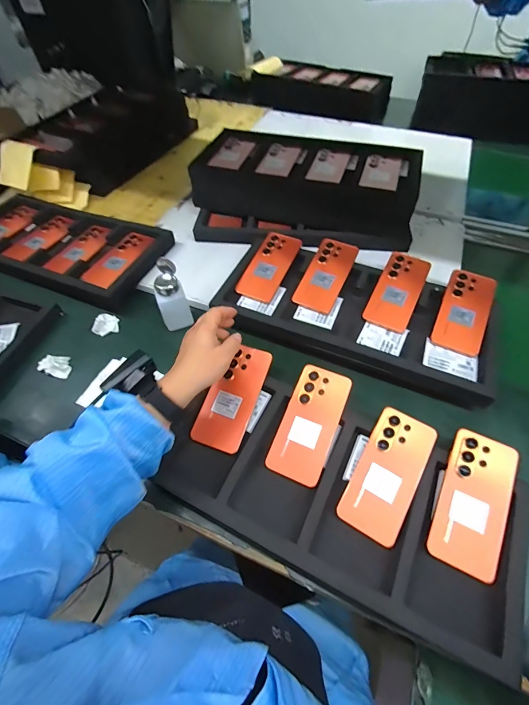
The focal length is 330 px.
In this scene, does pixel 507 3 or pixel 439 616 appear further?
pixel 507 3

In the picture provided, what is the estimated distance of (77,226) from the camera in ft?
2.372

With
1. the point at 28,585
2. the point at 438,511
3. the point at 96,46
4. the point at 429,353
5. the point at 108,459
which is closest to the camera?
the point at 28,585

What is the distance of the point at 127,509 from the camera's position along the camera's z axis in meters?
0.374

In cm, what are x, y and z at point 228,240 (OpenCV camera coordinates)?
(-8.0, -25.0, 74.5)

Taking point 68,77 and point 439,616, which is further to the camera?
point 68,77

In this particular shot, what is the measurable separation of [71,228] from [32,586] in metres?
0.684

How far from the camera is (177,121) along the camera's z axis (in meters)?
0.980

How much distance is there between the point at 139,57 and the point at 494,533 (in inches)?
56.28

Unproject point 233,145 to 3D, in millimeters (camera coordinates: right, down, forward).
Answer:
(-71, -469, 756)

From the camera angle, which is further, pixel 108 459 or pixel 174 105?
pixel 174 105

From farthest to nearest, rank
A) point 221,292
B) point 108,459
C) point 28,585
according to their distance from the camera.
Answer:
point 221,292, point 108,459, point 28,585

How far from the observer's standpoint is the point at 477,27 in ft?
3.733

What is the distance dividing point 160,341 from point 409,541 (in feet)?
1.654

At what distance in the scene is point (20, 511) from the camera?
26.9 centimetres

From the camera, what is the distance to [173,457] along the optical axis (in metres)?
0.476

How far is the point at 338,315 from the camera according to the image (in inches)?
23.87

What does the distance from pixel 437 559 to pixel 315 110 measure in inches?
51.13

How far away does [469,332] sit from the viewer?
0.561 metres

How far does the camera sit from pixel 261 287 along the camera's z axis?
64.7 centimetres

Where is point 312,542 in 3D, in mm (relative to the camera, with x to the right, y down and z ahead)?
(58, 231, 406)

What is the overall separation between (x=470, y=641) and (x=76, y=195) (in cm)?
104.3

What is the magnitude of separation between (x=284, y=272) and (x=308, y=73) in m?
0.924
